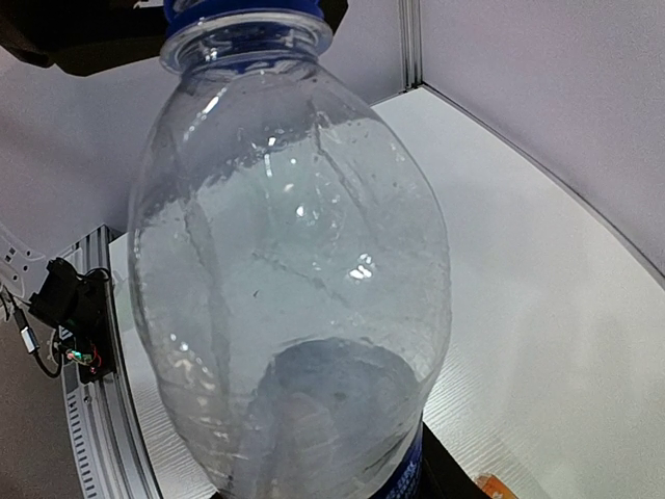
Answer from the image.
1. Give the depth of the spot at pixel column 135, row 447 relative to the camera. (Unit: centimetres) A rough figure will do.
37
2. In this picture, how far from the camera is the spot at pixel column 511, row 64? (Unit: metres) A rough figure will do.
0.47
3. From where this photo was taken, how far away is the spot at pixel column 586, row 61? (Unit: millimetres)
349
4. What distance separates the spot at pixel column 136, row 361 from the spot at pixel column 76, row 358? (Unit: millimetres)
91
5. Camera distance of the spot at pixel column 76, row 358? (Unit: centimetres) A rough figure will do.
40
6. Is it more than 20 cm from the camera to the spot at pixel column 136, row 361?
Yes
